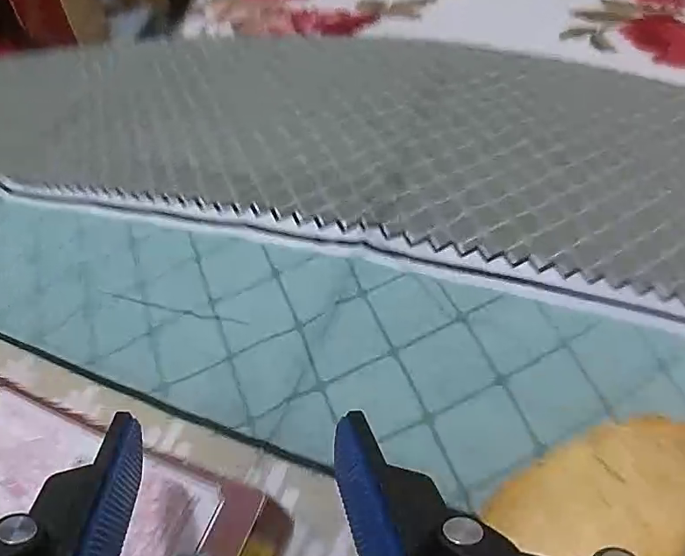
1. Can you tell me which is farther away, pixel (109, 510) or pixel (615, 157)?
pixel (615, 157)
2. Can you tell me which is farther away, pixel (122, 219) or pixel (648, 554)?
pixel (122, 219)
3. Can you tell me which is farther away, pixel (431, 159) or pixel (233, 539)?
pixel (431, 159)
